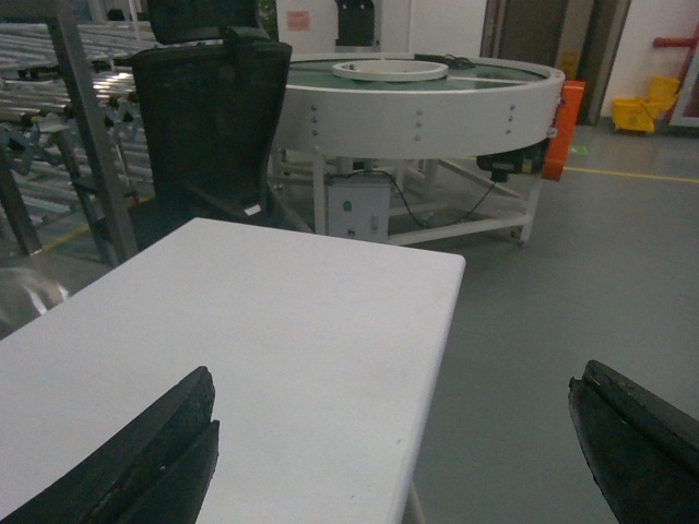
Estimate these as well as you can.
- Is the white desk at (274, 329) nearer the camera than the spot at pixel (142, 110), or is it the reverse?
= white desk at (274, 329)
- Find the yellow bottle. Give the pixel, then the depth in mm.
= No yellow bottle in view.
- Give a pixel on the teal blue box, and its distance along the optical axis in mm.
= Can't see any teal blue box.
